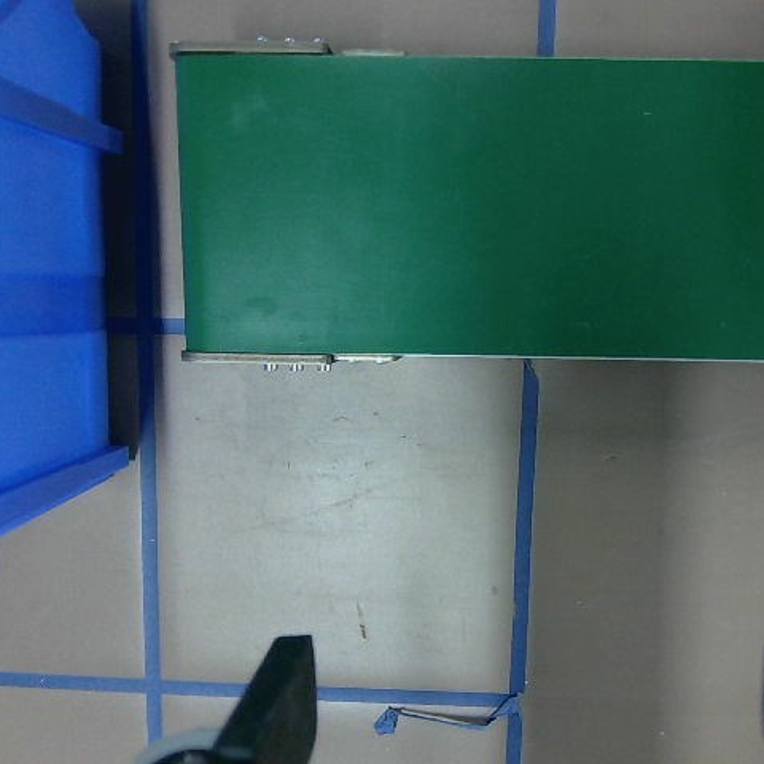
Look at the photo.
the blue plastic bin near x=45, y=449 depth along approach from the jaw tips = 0.229 m
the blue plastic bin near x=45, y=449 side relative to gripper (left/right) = left
